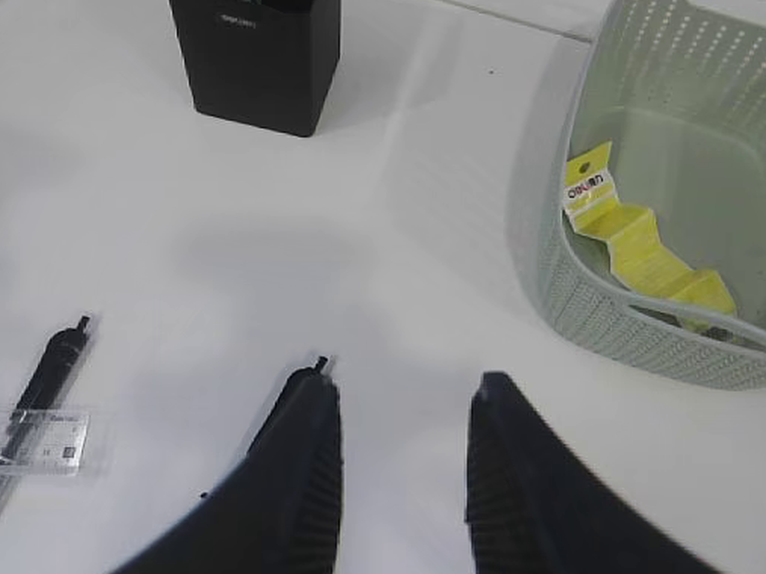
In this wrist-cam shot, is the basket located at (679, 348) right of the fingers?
Yes.
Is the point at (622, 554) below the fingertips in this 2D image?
Yes.
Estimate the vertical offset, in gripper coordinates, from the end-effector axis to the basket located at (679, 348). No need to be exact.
Down: 0.11 m.
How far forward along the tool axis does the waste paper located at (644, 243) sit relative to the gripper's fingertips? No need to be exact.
0.28 m.
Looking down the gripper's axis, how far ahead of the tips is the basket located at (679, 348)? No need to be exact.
0.19 m.
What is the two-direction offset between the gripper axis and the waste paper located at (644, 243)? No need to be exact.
Right: 0.14 m and down: 0.10 m.
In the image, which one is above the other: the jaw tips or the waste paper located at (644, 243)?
The waste paper located at (644, 243).
